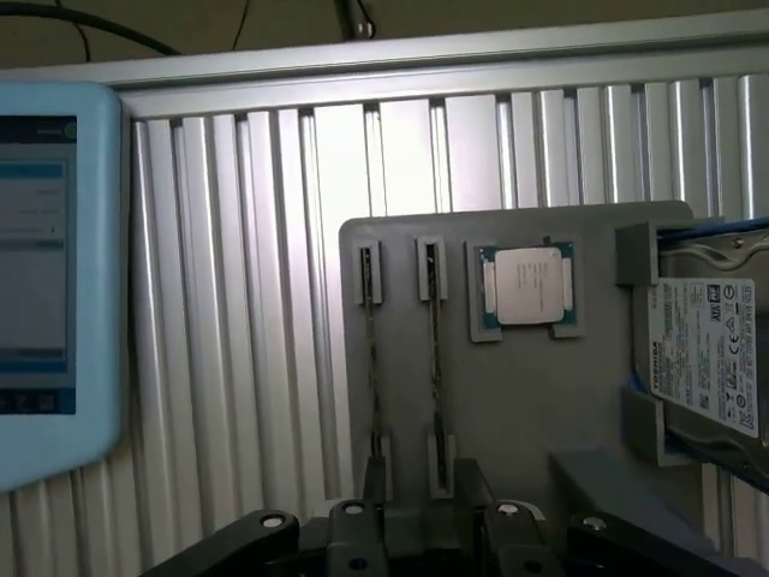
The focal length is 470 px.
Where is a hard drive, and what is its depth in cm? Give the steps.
Pixel: (709, 350)
Opposite edges: (708, 225), (708, 460)
Size in the image = 460 - 225 = 235 px
Physical size ≈ 10.8 cm
Depth = focal length * physical size / size in the image = 470 * 10.8 / 235 = 21.6 cm
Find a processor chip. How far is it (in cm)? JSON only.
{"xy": [530, 285], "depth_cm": 26.4}
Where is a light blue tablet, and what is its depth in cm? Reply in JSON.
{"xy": [47, 278], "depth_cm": 25.9}
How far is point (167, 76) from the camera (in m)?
0.284
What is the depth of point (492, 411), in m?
0.280
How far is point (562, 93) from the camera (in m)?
0.281
